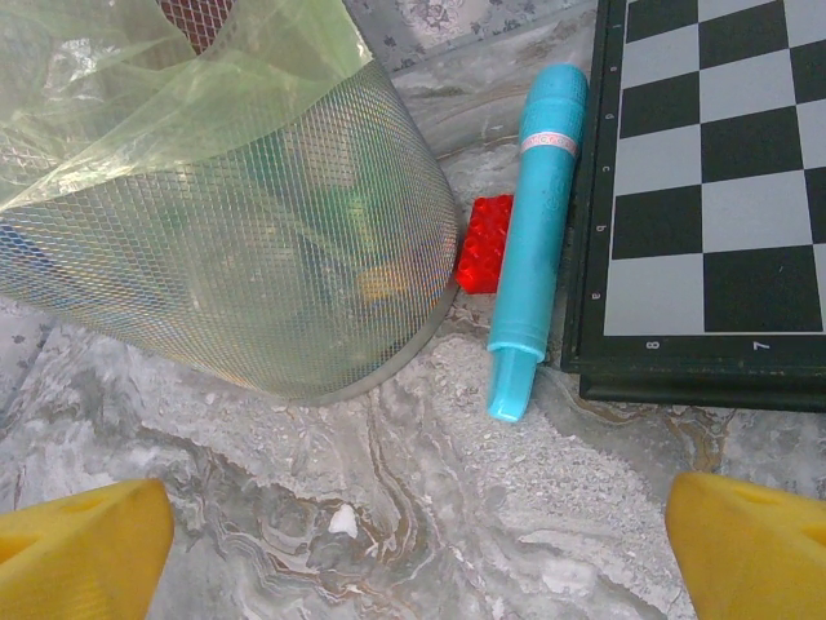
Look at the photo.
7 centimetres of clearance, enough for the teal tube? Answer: Yes
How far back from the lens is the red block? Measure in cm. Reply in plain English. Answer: Looks like 31.8 centimetres.
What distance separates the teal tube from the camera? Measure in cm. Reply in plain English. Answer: Roughly 31.5 centimetres.
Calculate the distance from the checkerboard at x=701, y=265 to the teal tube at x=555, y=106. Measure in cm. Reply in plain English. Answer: 14.7 centimetres or so.
